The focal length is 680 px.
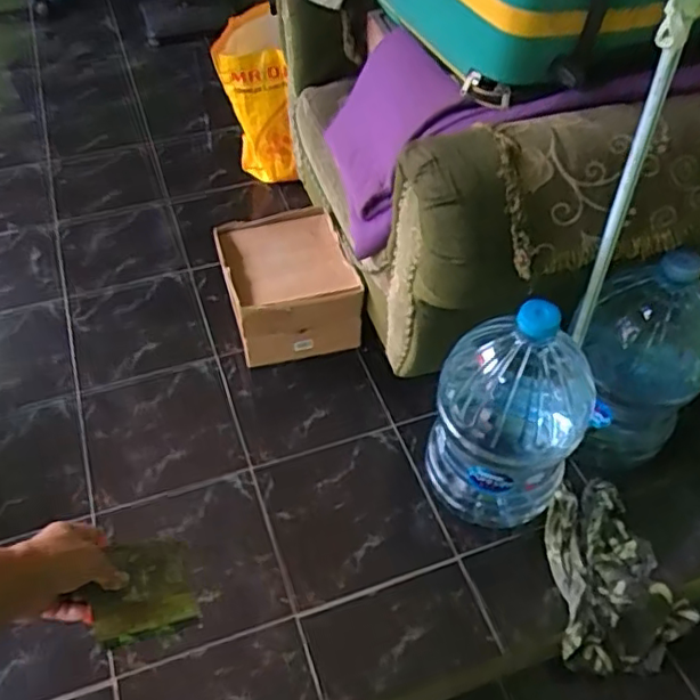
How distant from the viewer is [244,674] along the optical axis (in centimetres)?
110.2

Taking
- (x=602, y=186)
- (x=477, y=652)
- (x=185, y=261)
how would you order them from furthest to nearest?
(x=185, y=261), (x=477, y=652), (x=602, y=186)

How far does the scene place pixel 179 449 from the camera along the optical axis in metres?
1.384

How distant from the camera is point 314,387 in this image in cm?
150.5

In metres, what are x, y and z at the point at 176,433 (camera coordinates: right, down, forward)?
(-0.363, 0.175, 1.417)

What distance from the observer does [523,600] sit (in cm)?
118.5

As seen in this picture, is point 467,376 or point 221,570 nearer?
point 467,376

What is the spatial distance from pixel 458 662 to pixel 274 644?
0.310 m

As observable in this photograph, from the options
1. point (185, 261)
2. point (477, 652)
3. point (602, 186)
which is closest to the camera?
point (602, 186)

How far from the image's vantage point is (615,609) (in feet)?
3.888

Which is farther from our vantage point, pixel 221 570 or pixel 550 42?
pixel 221 570

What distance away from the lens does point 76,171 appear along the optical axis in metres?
2.157

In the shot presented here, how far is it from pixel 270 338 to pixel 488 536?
0.617 m

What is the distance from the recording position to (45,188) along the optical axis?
2.138 meters

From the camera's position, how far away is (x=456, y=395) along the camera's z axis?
1.074 metres

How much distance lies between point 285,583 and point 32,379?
72.9cm

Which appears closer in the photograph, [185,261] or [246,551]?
[246,551]

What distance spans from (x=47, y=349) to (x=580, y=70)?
1321 mm

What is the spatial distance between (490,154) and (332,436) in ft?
2.196

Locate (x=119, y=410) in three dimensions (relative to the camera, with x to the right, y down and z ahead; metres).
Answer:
(-0.495, 0.131, 1.454)

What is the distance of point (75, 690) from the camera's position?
109.7 cm

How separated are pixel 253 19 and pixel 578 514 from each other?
158.7 cm

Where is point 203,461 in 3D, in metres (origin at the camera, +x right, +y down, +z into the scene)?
(-0.293, 0.222, 1.356)
